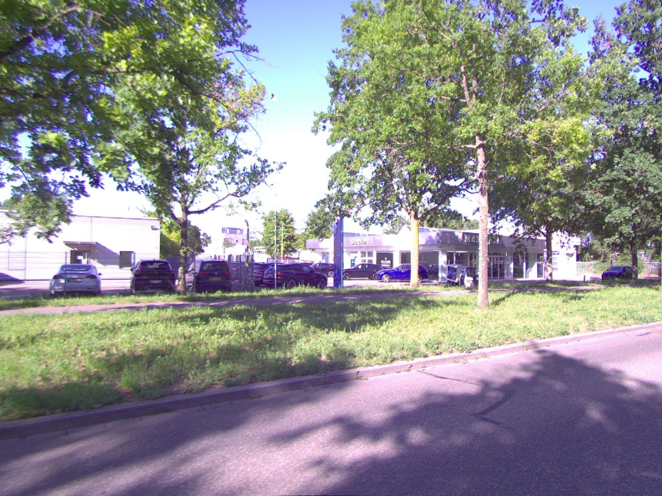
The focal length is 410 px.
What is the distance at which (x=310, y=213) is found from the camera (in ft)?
226

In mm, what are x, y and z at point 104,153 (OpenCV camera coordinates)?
(-2556, -1016, 4549)

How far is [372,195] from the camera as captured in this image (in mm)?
22127

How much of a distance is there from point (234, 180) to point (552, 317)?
13.1 meters

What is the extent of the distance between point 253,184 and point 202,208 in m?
2.39

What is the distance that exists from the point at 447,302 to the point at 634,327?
14.2 feet

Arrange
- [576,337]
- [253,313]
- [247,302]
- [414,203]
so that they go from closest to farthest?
[576,337] → [253,313] → [247,302] → [414,203]

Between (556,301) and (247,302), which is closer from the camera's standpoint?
(247,302)

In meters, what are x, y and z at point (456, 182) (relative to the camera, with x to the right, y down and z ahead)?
(6.50, -3.26, 21.27)

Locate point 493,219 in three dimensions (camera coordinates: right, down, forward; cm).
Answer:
(1226, -210, 3103)

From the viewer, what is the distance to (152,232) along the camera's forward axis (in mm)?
31187

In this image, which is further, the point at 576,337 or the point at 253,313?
the point at 253,313

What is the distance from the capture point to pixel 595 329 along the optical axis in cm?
878

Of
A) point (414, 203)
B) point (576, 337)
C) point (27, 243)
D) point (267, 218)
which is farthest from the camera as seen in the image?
point (267, 218)

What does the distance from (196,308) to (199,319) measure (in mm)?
1792

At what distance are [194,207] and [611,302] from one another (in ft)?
49.3

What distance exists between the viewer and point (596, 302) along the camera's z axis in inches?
521

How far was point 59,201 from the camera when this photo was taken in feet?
15.7

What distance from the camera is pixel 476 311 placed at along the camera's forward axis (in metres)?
10.4

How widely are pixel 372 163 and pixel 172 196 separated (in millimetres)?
14483

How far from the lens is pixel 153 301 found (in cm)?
1184

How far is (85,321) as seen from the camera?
7.16 m
